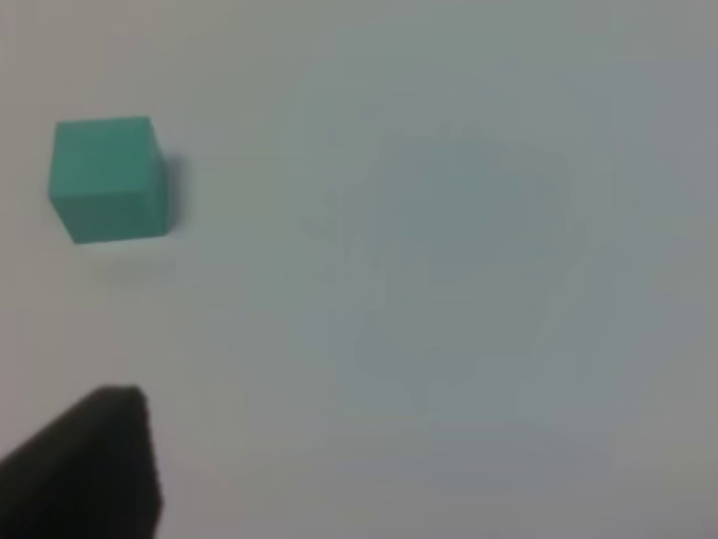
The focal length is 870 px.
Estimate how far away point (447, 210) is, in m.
0.43
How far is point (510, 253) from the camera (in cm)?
41.4
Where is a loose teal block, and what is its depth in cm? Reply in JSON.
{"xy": [108, 178], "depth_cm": 38.3}
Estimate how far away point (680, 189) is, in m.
0.44
